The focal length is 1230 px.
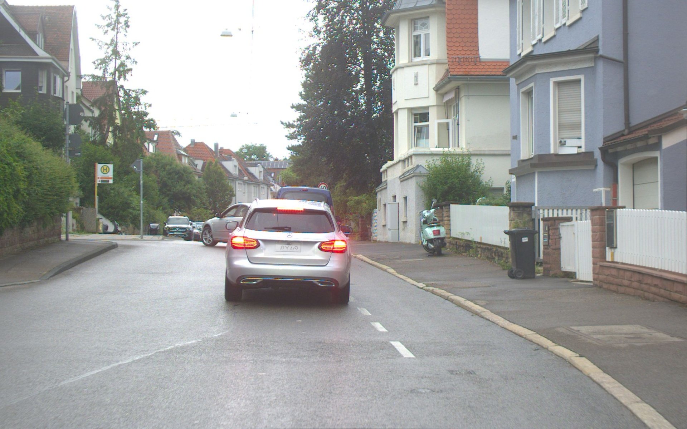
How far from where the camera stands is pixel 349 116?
172ft

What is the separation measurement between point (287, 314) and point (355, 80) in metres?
36.6

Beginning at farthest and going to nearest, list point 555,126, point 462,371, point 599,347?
point 555,126 > point 599,347 > point 462,371

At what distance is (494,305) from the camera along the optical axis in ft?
55.6

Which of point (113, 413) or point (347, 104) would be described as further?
point (347, 104)

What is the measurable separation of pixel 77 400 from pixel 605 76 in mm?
19524

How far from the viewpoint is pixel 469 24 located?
4091 cm

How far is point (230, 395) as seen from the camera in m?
9.36

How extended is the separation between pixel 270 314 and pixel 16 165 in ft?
32.3

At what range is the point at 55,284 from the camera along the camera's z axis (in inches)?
796

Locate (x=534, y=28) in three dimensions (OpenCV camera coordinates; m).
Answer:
(5.24, -4.89, 33.21)

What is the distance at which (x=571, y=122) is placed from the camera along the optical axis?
27.2m

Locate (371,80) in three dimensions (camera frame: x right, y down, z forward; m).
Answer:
(1.28, -5.45, 51.99)

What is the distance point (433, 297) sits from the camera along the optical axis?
19084 millimetres

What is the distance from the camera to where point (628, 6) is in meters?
25.8

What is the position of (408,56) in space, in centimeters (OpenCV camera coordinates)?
(249, -570, 4583)

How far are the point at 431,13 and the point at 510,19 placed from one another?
4.00 meters

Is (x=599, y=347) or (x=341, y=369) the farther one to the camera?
(x=599, y=347)

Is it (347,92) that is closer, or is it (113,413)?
(113,413)

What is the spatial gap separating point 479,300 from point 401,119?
119 ft

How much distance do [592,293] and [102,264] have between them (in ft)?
38.1

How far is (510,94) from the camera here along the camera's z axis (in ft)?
134

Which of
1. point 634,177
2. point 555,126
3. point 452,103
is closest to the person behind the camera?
point 634,177
